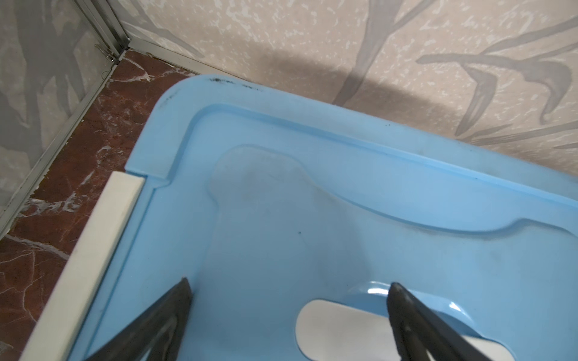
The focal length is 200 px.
Please report the distance between the lens and the blue lid located at (312, 203). Measure in metres. Tell me briefly.
Around 0.121 metres.
Calculate the distance from the spot at (312, 287) to the spot at (73, 149). Measure in metres. Tell me briefly.
About 0.350 metres apart.
what depth is the spot at (80, 68) at
Measure in metres. Answer in a sentence.
The spot at (80, 68) sits about 0.320 metres away.
Give the depth of the spot at (478, 23) relative to the camera. Measure in metres. Answer in a sentence.
That's 0.212 metres.
How far off is the spot at (73, 149) from whoever took this picture? Measure in metres. Answer in a sentence.
The camera is 0.268 metres from the spot at (73, 149).
